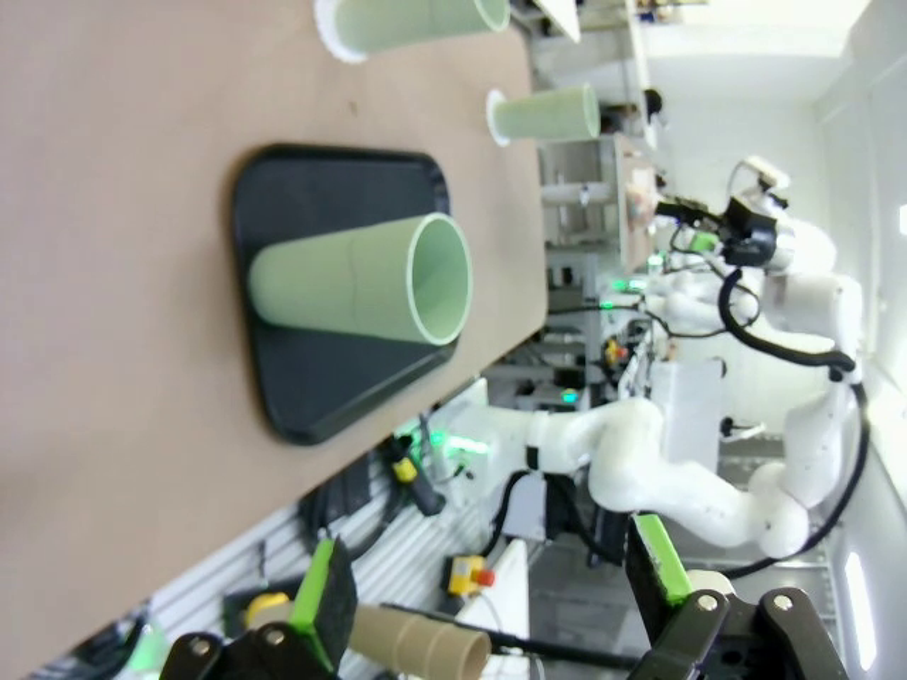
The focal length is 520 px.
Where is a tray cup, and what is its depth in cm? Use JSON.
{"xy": [360, 276], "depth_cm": 32.0}
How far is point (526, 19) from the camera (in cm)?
277.2
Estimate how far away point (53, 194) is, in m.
0.235
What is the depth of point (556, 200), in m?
1.973
